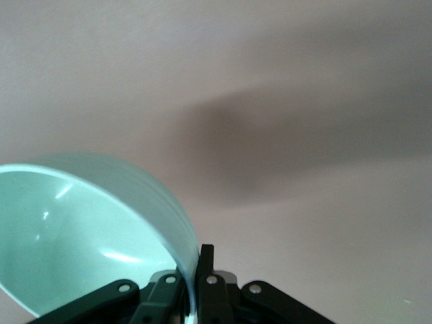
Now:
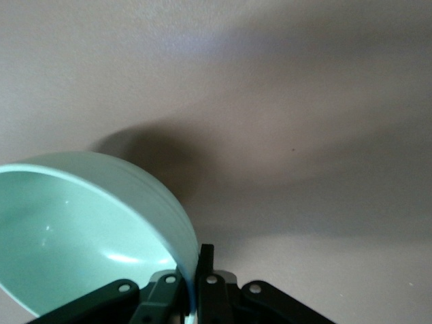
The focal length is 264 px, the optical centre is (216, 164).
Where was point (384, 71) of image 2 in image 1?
[151, 158]
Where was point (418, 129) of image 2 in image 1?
[170, 179]
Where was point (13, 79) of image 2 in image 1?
out of view
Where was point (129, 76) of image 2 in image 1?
[51, 148]
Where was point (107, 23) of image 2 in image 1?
[40, 127]
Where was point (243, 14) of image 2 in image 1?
[96, 133]
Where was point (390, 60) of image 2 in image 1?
[152, 154]
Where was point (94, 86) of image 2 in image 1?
[34, 150]
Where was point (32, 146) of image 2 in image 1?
hidden
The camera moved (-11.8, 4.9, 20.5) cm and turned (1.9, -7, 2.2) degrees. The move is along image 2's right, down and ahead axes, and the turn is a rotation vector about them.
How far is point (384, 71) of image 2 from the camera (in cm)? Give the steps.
In image 1: (151, 158)
Lens distortion: small
With the camera's turn undone = (151, 158) rotated by (-1.9, 7, -2.2) degrees = (184, 169)
Shift in x = 184 − 384 = -200 px
Pixels from centre = 184 − 216 = -32 px
Depth = (focal length × move right − pixels from centre × move ahead) / shift = (264 × (-11.8) − (-32) × 20.5) / (-200) = (-3115.2 − (-656)) / (-200) = -2459.2 / (-200) = 12.3 cm
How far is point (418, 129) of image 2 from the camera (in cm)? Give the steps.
In image 1: (170, 179)
Lens distortion: small
With the camera's turn undone = (170, 179) rotated by (-1.9, 7, -2.2) degrees = (203, 189)
Shift in x = 203 − 418 = -215 px
Pixels from centre = 203 − 216 = -13 px
Depth = (focal length × move right − pixels from centre × move ahead) / shift = (264 × (-11.8) − (-13) × 20.5) / (-215) = (-3115.2 − (-266.5)) / (-215) = -2848.7 / (-215) = 13.2 cm
